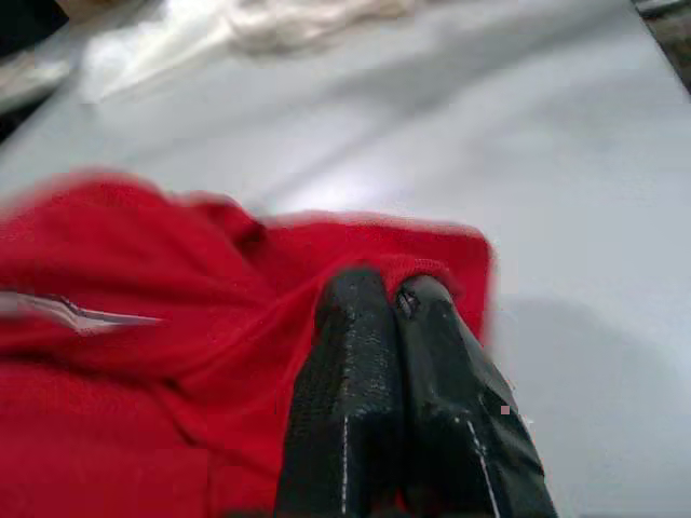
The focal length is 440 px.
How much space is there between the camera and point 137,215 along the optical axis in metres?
0.192

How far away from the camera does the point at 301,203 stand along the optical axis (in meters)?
0.298

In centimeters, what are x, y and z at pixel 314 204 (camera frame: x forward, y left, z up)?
(29.2, 2.3, 3.7)

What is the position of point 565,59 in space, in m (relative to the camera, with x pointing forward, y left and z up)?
(0.285, -0.142, 0.132)

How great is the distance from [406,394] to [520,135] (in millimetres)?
235

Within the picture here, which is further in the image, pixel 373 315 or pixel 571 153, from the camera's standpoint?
pixel 571 153

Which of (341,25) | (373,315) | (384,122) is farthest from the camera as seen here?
(341,25)

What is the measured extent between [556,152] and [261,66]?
341 mm

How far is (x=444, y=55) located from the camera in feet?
1.130

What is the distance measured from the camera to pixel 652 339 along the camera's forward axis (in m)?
0.160

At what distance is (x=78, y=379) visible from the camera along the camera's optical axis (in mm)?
167

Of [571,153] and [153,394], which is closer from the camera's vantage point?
[153,394]

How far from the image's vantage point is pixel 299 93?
40.0cm

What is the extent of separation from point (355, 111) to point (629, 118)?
0.188 meters

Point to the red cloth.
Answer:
(129, 355)

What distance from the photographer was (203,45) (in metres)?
0.526

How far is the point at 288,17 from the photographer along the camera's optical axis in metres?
0.443

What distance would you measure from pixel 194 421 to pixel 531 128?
0.234 meters
